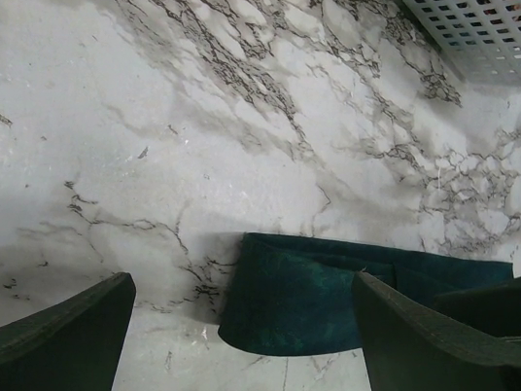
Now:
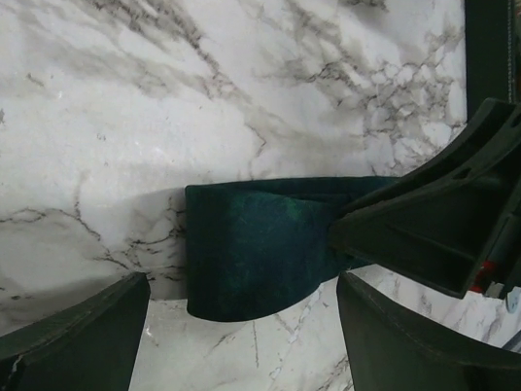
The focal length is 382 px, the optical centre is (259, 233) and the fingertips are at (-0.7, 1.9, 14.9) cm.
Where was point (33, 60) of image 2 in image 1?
[175, 116]
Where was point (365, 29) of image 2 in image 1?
[437, 120]
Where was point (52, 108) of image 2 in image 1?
[178, 150]
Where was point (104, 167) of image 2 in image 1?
[203, 199]
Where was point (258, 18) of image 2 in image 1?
[344, 102]
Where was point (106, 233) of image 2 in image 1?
[192, 250]
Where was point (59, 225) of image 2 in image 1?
[162, 236]
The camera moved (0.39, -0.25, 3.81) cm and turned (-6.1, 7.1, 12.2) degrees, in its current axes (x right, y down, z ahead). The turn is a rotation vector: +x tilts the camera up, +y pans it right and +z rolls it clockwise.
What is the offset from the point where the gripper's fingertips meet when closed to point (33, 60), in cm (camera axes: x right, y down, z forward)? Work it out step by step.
Match in image 1: (175, 116)
Lens distortion: small
With the camera's turn undone = (175, 116) rotated by (6.1, -7.1, -12.2) degrees = (90, 92)
Parallax in x = 90 - 33 = 57 px
Pixels from centre = 90 - 259 = -169 px
Depth = (focal length * move right - pixels from centre * move ahead) / parallax = (382 * 0.39 - (-169) * 3.81) / 57 = (148.98 - (-643.89)) / 57 = 792.87 / 57 = 13.9 cm
Right of the camera ≈ -8.4 cm
Down from the camera ≈ -6.4 cm
Offset = (right, down, depth) - fingertips = (-8.4, -6.4, 13.9) - (-0.7, 1.9, 14.9) = (-7.7, -8.3, -1.0) cm
Between the fingers? no
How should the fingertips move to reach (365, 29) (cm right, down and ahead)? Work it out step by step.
Match in image 1: (437, 120)
Lens distortion: small
With the camera's turn undone = (437, 120) rotated by (6.1, -7.1, -12.2) degrees = (357, 50)
Parallax in y = 50 - 29 = 21 px
Pixels from centre = 50 - 233 = -183 px
Depth = (focal length * move down - pixels from centre * move ahead) / parallax = (382 * (-0.25) - (-183) * 3.81) / 21 = (-95.5 - (-697.23)) / 21 = 601.73 / 21 = 28.7 cm
Right of the camera ≈ 8.1 cm
Down from the camera ≈ -15.5 cm
Offset = (right, down, depth) - fingertips = (8.1, -15.5, 28.7) - (-0.7, 1.9, 14.9) = (8.8, -17.4, 13.8) cm
Between the fingers? no
